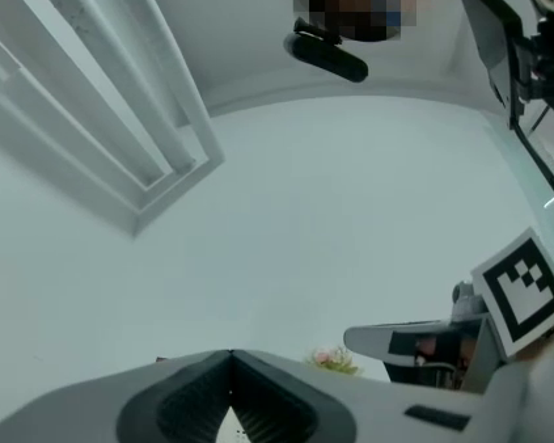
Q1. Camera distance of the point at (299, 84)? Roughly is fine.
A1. I'd estimate 53 inches.

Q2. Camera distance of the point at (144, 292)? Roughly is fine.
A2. I'd estimate 25 inches.

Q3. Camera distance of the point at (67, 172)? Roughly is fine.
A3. I'd estimate 18 inches.

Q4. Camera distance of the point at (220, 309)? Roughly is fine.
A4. I'd estimate 24 inches.

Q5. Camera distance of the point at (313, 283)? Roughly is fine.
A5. I'd estimate 25 inches.

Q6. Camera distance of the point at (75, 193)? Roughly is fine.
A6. I'd estimate 19 inches.

